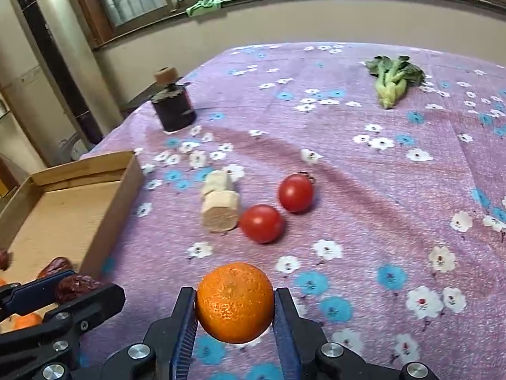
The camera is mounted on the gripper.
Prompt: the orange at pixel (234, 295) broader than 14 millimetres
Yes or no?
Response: Yes

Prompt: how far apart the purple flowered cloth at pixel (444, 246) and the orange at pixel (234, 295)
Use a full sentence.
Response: A straight line from the purple flowered cloth at pixel (444, 246) to the orange at pixel (234, 295) would be 0.161 metres long.

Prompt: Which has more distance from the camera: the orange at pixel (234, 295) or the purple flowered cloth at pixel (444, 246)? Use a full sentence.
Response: Between the purple flowered cloth at pixel (444, 246) and the orange at pixel (234, 295), the greater distance from the camera belongs to the purple flowered cloth.

